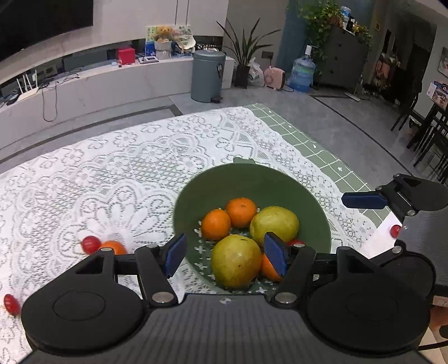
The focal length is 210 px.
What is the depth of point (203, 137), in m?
0.490
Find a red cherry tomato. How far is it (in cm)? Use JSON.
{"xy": [91, 243], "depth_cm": 24.5}
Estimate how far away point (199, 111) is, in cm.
147.7
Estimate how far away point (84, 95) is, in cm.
119.7
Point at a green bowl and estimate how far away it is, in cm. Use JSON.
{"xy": [266, 186], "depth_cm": 31.9}
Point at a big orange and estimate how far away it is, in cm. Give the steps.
Pixel: (241, 210)
Edges: (236, 198), (248, 225)
Apparent span = sqrt((248 - 236)**2 + (225 - 198)**2) = 30 px
Physical span ~ 4.4 cm
Depth = focal length * physical span / apparent span = 210 * 4.4 / 30 = 30.8 cm
